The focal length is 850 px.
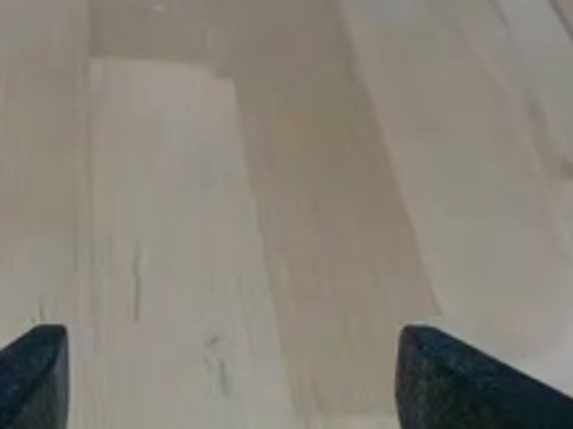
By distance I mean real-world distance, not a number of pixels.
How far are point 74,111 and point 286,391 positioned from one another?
11.1 cm

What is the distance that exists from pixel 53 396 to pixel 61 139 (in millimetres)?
171

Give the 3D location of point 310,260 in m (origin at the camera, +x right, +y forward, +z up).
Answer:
(0.005, 0.243, -0.013)

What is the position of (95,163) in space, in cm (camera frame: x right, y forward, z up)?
(-5.7, 24.7, 1.5)

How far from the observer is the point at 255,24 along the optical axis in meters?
0.313

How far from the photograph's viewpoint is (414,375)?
4.07 inches

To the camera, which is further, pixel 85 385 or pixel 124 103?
pixel 124 103

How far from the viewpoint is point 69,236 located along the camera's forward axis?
0.742 feet

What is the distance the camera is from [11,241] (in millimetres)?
220

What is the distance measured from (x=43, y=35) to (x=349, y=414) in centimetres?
16.2

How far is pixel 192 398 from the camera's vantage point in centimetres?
20.3

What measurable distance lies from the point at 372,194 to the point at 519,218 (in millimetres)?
47

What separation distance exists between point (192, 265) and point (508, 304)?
91mm

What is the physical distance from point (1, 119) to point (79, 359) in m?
0.088

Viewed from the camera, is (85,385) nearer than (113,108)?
Yes

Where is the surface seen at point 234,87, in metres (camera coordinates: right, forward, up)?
(-0.019, 0.286, 0.043)

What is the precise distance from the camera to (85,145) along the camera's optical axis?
251 millimetres

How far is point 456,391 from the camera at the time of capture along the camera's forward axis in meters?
0.092

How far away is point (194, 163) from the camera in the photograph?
25.7cm

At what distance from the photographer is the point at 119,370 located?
0.667 feet
